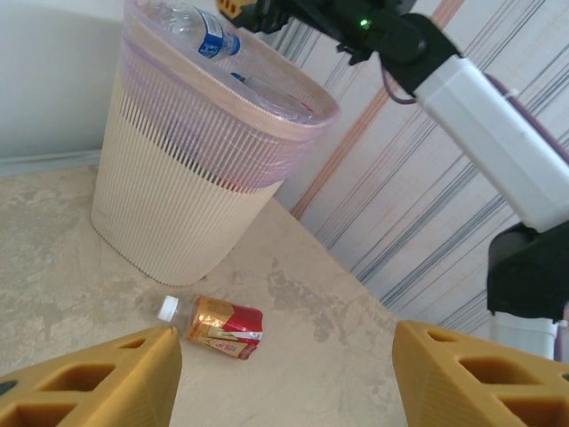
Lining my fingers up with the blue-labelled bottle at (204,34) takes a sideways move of 102 millimetres left.
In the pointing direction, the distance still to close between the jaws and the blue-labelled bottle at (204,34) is 421 millimetres.
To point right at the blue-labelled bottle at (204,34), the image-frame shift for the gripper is up.
